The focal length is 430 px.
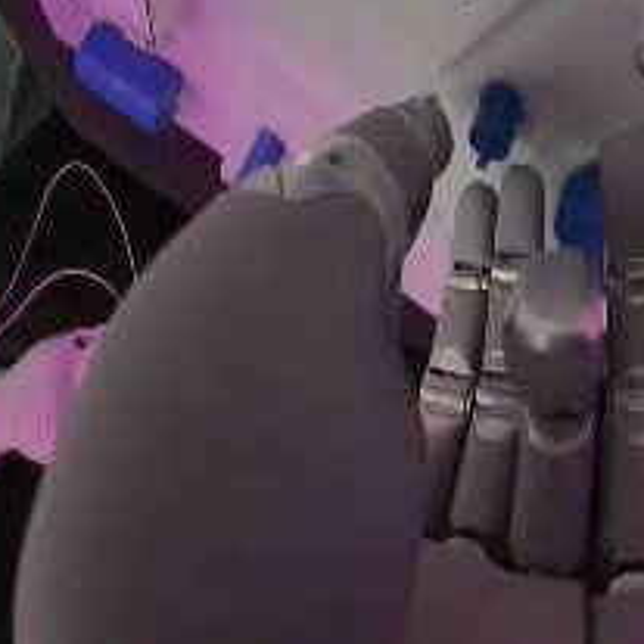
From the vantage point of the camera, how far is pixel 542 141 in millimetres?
125

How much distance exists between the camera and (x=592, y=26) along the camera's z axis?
0.260 ft

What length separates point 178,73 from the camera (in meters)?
0.22

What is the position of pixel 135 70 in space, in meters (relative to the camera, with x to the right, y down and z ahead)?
(-0.107, -0.111, 0.209)

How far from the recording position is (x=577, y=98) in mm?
102

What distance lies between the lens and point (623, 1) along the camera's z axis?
0.07 meters

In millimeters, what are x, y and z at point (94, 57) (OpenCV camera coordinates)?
(-131, -117, 203)

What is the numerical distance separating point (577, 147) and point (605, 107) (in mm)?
21

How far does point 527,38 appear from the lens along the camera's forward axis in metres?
0.10

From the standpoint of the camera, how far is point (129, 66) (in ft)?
0.68

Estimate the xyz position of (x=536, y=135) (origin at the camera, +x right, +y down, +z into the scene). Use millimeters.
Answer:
(72, -50, 124)

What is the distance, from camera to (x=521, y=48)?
9.9cm

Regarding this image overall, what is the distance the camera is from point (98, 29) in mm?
201
